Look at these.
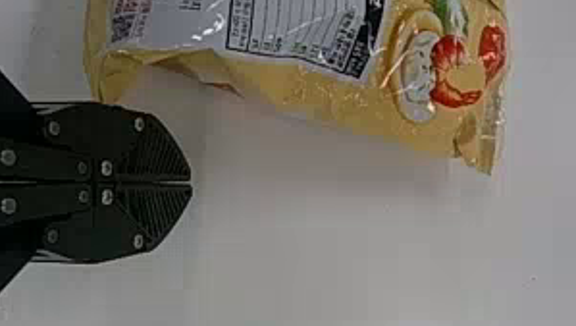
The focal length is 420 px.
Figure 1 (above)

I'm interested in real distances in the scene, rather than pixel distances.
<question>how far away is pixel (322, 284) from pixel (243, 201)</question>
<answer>~0.062 m</answer>
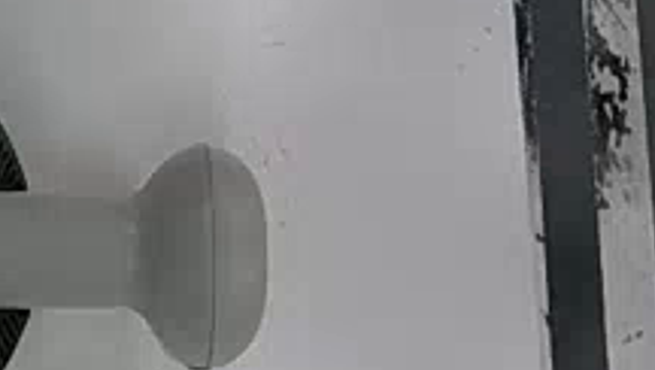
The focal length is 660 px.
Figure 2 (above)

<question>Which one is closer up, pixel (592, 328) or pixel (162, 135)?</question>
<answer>pixel (162, 135)</answer>
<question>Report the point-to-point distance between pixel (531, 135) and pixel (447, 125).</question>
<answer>That's roughly 1.664 m.</answer>
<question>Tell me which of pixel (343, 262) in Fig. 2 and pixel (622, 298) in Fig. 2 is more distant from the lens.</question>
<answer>Pixel (622, 298) in Fig. 2 is deeper.</answer>
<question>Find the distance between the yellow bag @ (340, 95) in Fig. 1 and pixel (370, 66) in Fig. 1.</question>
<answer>Roughly 0.019 m in a straight line.</answer>
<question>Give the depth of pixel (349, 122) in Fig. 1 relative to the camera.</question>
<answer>About 0.205 m from the camera.</answer>
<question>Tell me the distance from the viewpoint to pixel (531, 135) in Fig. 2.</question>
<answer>Roughly 1.998 m.</answer>
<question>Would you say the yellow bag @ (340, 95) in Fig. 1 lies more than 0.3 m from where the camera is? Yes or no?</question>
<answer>no</answer>
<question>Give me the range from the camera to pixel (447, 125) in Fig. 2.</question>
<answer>I'd estimate 0.415 m.</answer>
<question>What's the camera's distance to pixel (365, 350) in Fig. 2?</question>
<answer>Looks like 0.337 m.</answer>
